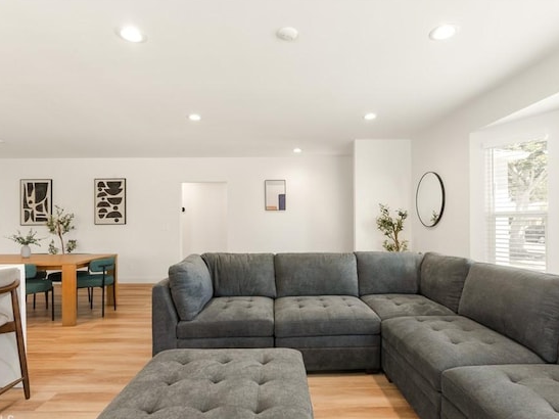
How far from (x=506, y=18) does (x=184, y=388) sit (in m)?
2.70

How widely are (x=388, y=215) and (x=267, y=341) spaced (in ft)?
10.3

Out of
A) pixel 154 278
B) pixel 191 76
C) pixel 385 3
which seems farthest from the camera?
pixel 154 278

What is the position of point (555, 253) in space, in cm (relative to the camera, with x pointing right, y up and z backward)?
(246, -40, -274)

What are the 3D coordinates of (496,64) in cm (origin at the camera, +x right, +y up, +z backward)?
(172, 115, -246)

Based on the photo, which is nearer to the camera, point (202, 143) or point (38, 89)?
point (38, 89)

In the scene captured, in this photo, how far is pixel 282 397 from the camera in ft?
4.25

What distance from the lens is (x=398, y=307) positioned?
103 inches

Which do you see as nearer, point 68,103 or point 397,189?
point 68,103

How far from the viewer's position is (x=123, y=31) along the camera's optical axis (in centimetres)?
198

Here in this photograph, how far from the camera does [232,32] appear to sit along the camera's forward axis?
6.59 ft

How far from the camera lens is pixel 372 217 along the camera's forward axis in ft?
15.9

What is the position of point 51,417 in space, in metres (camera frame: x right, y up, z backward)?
(-1.42, -1.30, -1.95)

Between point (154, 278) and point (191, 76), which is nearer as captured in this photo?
point (191, 76)

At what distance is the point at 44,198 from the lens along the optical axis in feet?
20.0

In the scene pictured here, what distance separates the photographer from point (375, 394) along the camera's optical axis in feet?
7.04

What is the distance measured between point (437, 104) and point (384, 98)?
2.28 feet

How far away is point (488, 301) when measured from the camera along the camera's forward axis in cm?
213

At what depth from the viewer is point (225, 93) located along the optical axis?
300 centimetres

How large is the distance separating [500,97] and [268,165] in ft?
12.8

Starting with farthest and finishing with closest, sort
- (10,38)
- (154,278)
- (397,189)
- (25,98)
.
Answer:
(154,278), (397,189), (25,98), (10,38)

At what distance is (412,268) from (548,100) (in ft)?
5.92

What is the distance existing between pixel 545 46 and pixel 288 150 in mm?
3768
